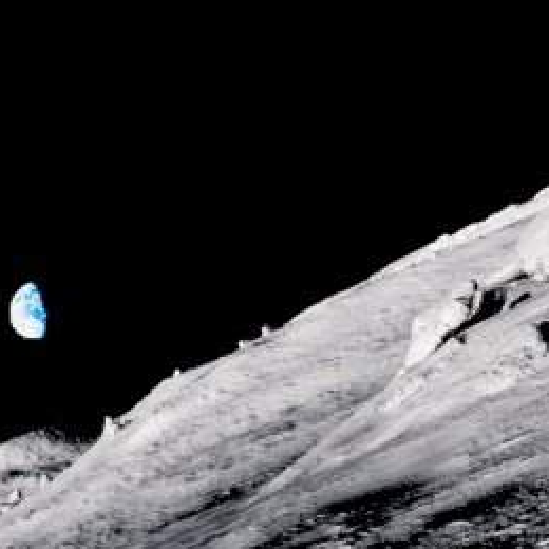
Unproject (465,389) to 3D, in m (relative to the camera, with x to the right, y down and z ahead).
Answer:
(1.82, 1.20, 7.17)

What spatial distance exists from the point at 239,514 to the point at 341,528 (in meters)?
4.76

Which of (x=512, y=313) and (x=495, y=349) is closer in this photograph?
(x=495, y=349)

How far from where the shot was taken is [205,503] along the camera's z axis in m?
30.3

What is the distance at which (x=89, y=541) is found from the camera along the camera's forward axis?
37392 mm

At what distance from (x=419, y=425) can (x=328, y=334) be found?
68.9m

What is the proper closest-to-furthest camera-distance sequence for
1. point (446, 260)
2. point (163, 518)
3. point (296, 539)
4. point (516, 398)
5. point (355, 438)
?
point (296, 539), point (516, 398), point (355, 438), point (163, 518), point (446, 260)

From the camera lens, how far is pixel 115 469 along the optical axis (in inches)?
2784

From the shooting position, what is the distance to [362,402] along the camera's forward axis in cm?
4266

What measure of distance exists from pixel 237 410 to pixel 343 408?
76.4ft

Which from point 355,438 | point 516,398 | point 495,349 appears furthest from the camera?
point 355,438

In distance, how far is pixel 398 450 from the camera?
234 inches

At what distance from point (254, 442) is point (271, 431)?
1574 mm

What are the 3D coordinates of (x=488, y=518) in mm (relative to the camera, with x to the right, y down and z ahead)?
(868, 1048, 2995)

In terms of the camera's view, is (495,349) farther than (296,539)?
Yes

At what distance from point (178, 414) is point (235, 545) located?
238ft

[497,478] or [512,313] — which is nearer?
[497,478]

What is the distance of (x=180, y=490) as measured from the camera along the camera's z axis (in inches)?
1627

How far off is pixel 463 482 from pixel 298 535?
1.30m

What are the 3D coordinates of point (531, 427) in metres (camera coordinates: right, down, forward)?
(1.46, 0.94, 4.30)

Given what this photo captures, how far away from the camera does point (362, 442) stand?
321 inches

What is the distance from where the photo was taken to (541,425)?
4.22 metres

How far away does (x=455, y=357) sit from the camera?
28.1ft
